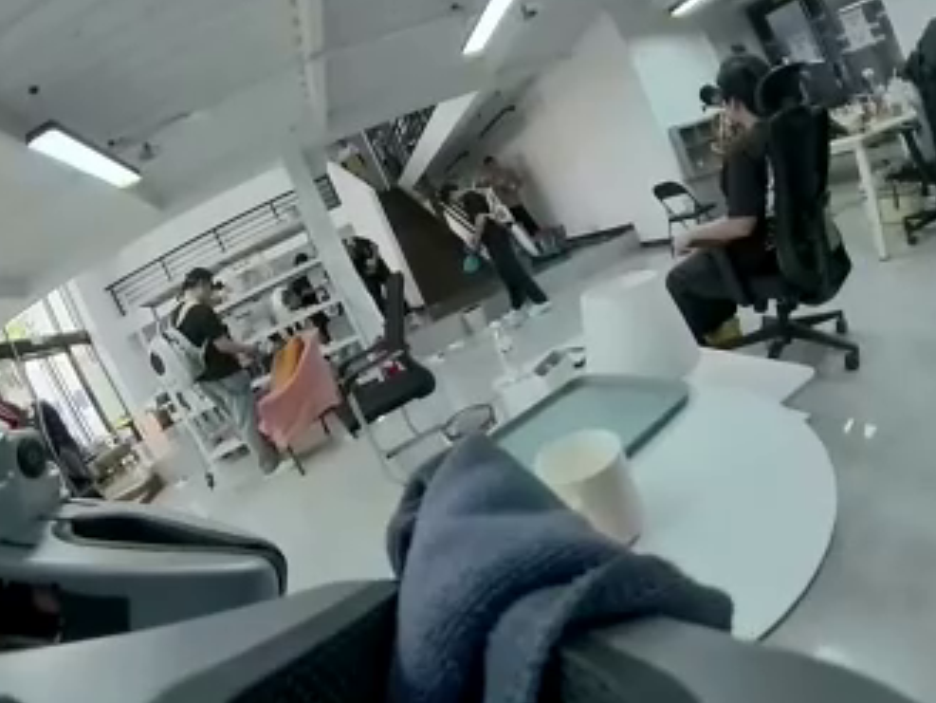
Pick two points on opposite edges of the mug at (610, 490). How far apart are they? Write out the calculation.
Physical span ≈ 10.6 cm
Endpoints: (559, 438), (641, 521)
Apparent span = sqrt((641 - 559)^2 + (521 - 438)^2) = 117 px
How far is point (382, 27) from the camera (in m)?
2.775
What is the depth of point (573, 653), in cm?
6.3
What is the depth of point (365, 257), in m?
4.343
